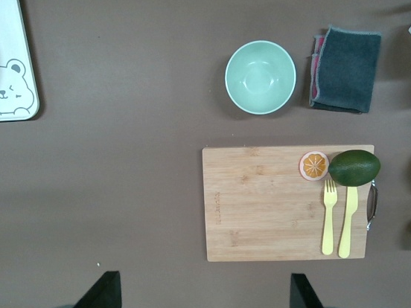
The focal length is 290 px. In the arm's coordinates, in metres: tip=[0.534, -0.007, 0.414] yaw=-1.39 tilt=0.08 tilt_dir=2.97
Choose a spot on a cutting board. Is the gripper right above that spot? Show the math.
Cutting board: at (278, 207)
Going straight down, the gripper lands at: (225, 167)
Gap right in the image ≈ 0.105 m
Gap up in the image ≈ -0.081 m
Image right, in the arm's axes = (cos(yaw), sin(yaw)) = (cos(-1.39), sin(-1.39)) = (0.180, -0.984)
Image up, in the arm's axes = (-sin(yaw), cos(yaw)) = (0.984, 0.180)
Move = gap right × image right + gap up × image up = 0.105 × (0.180, -0.984) + (-0.081) × (0.984, 0.180) = (-0.061, -0.118) m
Target = tip + move = (0.534, -0.007) + (-0.061, -0.118) = (0.473, -0.125) m
Distance to move = √((-0.061)² + (-0.118)²) = 0.133 m
Lined up (within 0.02 m)? 0.133 ≥ 0.02, so no
